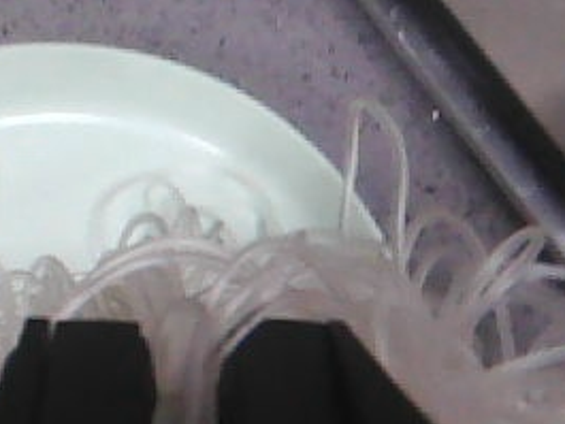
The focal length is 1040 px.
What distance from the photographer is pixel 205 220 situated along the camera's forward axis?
10.70 inches

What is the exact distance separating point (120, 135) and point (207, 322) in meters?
0.153

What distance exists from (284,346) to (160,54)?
0.201 m

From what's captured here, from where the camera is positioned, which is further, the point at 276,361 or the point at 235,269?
the point at 235,269

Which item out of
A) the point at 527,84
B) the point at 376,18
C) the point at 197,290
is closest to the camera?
the point at 197,290

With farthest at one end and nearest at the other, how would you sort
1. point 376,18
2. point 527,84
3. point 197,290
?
point 376,18 > point 527,84 > point 197,290

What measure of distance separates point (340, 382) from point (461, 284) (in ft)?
0.578

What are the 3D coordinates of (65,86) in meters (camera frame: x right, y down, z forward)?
(-0.059, -0.034, 0.278)

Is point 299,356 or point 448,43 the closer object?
point 299,356

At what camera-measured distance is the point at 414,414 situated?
0.316 feet

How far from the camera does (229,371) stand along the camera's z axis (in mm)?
107

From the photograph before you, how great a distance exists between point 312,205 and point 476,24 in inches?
2.41

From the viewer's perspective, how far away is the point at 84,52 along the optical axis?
10.74 inches

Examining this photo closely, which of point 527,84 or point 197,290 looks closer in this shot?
point 197,290

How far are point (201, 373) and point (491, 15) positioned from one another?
6.68 inches

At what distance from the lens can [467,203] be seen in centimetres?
28.6

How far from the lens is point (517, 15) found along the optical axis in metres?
0.268

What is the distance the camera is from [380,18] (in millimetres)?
287

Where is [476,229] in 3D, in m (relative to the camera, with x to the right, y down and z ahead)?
(0.051, 0.004, 0.283)

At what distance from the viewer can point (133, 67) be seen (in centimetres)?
27.4

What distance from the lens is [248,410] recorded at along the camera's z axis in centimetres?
10.0

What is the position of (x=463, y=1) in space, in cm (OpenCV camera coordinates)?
(4.6, -5.4, 26.8)

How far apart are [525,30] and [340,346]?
17.7 centimetres
